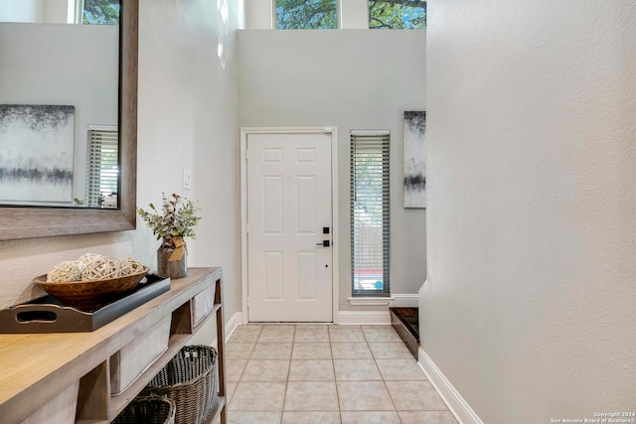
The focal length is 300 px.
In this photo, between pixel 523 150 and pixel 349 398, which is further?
pixel 349 398

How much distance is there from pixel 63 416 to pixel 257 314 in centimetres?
262

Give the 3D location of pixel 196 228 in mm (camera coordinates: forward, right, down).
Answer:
(2055, -846, 117)

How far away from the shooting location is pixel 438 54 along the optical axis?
1906 millimetres

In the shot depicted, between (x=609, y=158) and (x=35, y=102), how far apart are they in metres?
1.64

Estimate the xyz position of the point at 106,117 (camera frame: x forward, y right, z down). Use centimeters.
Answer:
(116, -83, -37)

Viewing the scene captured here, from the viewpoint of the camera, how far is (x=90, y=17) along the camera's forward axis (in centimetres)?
109

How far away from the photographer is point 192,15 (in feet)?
6.69

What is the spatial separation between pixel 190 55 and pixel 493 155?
6.44ft

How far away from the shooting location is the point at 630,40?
767 mm

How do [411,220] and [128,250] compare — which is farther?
[411,220]

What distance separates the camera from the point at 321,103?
123 inches

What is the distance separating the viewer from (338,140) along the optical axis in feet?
10.2

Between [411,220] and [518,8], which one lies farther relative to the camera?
[411,220]

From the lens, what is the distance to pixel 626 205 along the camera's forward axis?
0.78m

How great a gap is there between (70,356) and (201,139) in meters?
1.84

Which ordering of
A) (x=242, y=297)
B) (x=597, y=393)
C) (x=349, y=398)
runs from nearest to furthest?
(x=597, y=393) < (x=349, y=398) < (x=242, y=297)

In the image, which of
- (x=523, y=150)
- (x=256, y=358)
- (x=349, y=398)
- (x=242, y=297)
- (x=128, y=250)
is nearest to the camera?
(x=523, y=150)

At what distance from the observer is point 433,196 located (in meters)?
1.98

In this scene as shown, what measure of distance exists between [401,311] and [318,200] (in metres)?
1.42

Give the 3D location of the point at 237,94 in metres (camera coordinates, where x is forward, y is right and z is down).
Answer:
(3.14, -0.86, -1.25)

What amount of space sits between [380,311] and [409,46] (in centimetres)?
283

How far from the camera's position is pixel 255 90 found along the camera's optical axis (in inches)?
124
